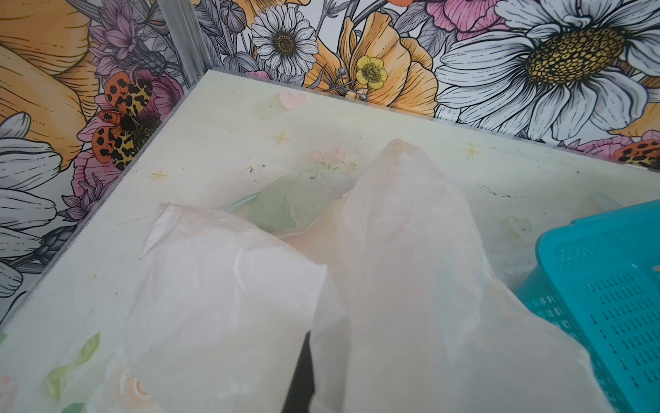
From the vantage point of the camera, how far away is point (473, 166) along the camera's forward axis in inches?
17.20

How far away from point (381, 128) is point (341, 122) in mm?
73

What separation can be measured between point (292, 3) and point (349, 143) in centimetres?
23.2

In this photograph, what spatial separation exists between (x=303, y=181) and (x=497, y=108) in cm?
37.1

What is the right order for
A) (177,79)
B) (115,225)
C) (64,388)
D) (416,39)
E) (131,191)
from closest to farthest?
(64,388), (115,225), (131,191), (416,39), (177,79)

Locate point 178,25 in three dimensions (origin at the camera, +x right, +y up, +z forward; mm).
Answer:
(-279, 312, 453)

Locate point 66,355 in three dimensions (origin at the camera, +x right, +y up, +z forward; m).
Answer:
(-0.285, -0.151, 0.270)

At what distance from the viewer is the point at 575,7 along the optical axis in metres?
0.336

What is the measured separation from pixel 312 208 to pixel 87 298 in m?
0.292

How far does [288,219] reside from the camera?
0.366 metres

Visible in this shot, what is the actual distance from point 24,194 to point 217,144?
240 mm

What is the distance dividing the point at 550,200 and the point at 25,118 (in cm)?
72.1

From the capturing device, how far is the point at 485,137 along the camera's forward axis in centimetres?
47.1

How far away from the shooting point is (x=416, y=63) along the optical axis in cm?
44.0

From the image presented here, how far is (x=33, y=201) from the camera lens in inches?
12.44

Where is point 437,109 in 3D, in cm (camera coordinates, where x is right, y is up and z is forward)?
(20.6, 17.5, 50.0)

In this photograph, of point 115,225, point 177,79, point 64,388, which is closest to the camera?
point 64,388

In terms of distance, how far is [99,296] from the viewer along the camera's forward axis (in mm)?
299

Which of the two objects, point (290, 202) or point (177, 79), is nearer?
point (290, 202)

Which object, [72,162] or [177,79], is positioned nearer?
[72,162]

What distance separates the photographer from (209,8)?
44.8 cm

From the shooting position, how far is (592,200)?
1.381 feet

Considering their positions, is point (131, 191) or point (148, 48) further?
point (148, 48)
